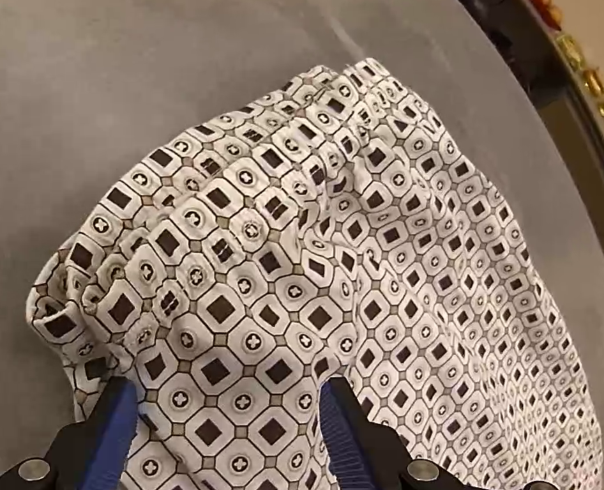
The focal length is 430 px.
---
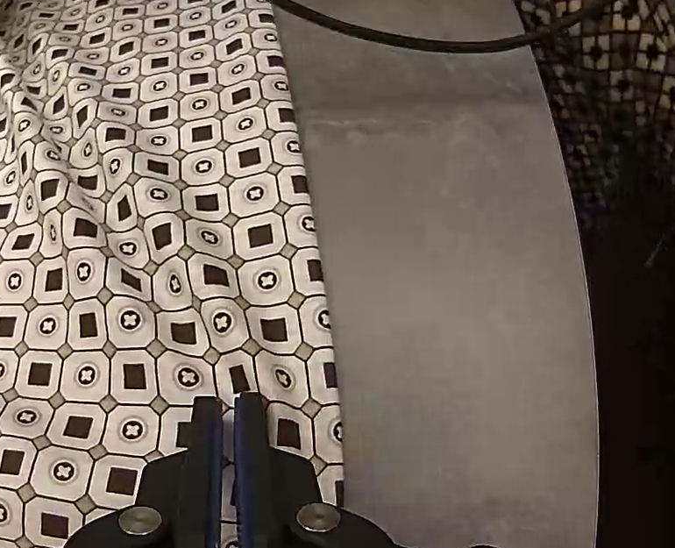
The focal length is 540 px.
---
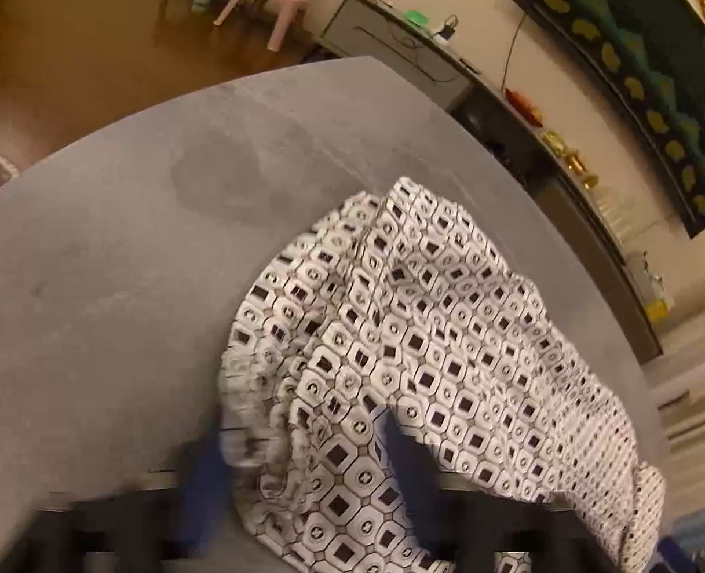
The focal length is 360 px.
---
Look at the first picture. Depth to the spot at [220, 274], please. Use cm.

13.9 cm

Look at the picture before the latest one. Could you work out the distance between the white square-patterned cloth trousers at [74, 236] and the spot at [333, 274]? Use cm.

8.1 cm

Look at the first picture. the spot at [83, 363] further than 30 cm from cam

nope

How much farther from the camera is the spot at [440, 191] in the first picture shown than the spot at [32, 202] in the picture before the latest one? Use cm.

6.5 cm

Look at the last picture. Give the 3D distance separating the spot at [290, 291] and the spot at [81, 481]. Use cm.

11.6 cm

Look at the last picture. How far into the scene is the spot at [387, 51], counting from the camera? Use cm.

129.2 cm

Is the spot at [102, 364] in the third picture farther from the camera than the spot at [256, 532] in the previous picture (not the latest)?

yep

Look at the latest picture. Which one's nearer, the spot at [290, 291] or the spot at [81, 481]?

the spot at [81, 481]

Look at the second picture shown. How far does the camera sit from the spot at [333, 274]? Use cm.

15.8 cm

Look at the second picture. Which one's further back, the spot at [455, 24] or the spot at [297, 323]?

the spot at [455, 24]

